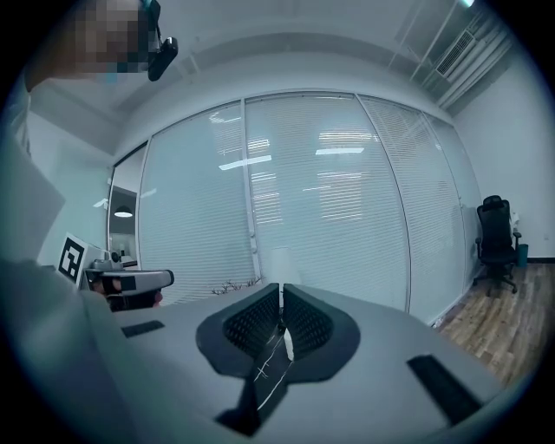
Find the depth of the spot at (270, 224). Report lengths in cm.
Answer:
79.1
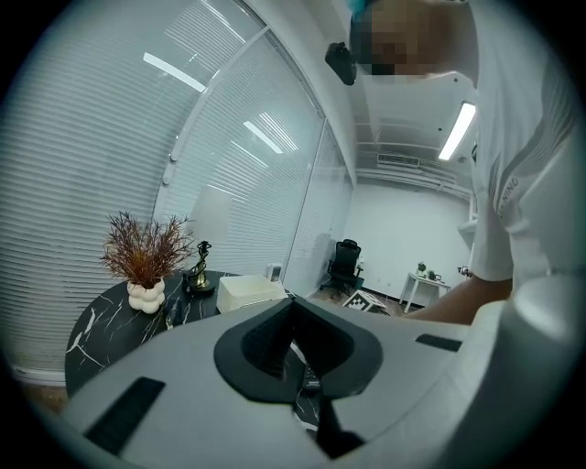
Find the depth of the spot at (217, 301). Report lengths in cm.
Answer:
39.6
